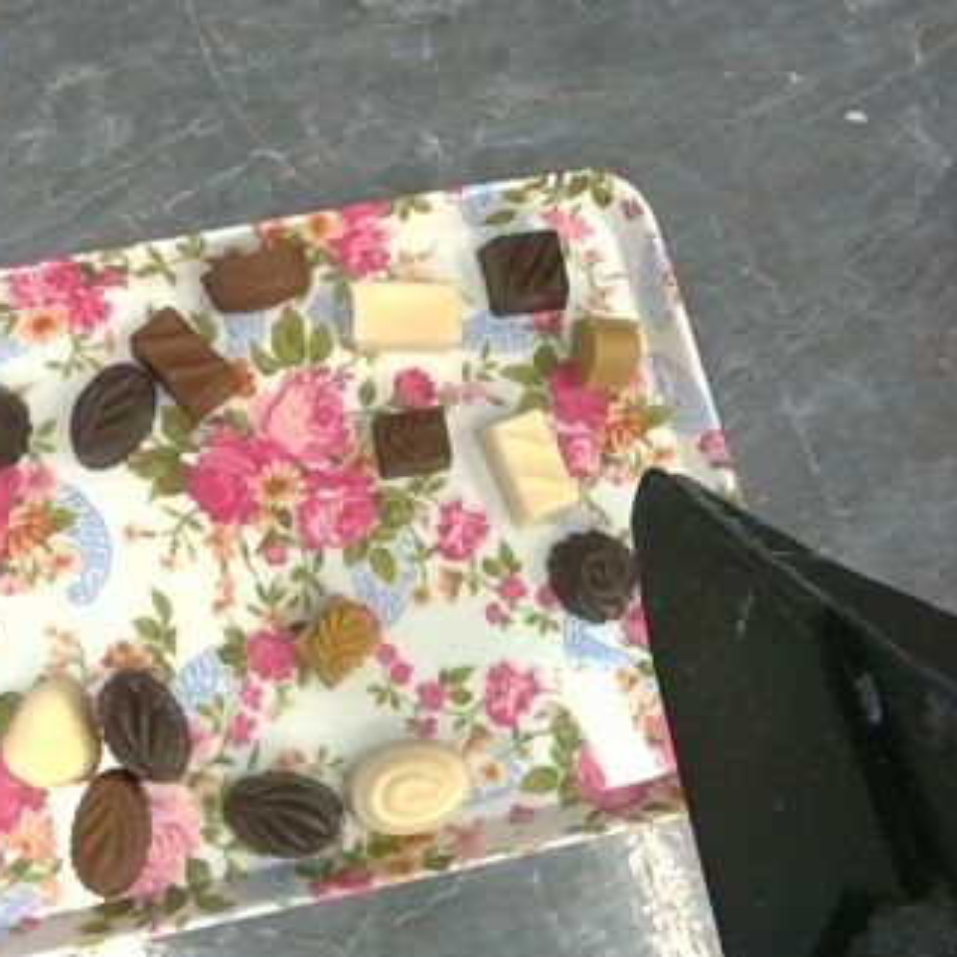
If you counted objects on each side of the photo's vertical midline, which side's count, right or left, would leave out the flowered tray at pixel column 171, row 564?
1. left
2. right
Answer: 2
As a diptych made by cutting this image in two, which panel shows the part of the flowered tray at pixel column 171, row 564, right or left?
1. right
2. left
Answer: 2
